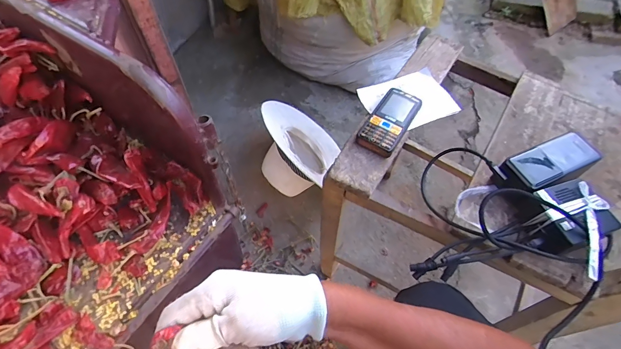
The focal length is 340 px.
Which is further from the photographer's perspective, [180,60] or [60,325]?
[180,60]

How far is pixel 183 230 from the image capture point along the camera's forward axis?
18.68 inches

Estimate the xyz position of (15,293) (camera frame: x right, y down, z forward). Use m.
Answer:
(-0.339, 0.137, 0.391)

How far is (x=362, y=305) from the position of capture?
28.9 centimetres

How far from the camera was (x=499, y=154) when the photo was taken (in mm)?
500

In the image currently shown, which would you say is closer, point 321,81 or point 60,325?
point 60,325

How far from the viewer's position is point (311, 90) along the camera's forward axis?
117.8cm

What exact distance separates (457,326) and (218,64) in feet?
3.923

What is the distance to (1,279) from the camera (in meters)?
0.389

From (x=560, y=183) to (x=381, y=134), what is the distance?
231 millimetres

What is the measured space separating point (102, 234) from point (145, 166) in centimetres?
10.8

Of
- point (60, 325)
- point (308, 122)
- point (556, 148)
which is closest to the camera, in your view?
point (60, 325)

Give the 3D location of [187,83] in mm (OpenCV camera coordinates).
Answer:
(-434, -320, 1200)

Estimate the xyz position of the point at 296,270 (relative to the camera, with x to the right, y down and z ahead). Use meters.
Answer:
(-0.034, 0.237, 0.837)

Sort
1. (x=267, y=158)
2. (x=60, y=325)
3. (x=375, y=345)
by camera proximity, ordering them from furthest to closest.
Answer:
(x=267, y=158) → (x=60, y=325) → (x=375, y=345)

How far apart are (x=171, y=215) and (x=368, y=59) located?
81.1 centimetres

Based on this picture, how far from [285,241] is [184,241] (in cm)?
43.0

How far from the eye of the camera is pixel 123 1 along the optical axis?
41.5 cm

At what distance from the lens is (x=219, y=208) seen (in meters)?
0.495

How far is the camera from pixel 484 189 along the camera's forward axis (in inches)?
18.31

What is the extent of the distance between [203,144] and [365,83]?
85.4 centimetres

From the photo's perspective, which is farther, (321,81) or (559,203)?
(321,81)

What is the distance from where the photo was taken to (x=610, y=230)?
1.273 feet
